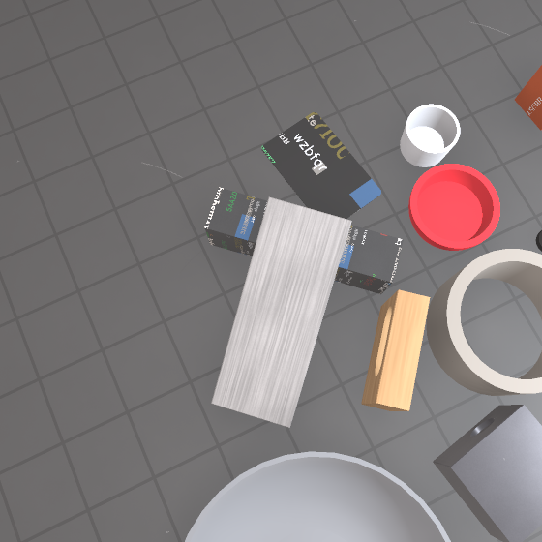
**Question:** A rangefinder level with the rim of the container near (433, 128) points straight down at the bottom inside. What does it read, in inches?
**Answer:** 1.0 inches

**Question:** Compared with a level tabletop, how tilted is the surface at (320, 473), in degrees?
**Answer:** 49°

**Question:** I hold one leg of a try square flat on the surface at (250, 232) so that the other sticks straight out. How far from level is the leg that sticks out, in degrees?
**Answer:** 90°

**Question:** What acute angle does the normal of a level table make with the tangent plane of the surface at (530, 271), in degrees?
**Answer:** 0°

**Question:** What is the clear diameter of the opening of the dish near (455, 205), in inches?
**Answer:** 2.2 inches

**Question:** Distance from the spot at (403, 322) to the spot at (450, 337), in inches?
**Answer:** 1.3 inches

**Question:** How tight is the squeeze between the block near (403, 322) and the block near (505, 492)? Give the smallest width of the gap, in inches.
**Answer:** 1.7 inches

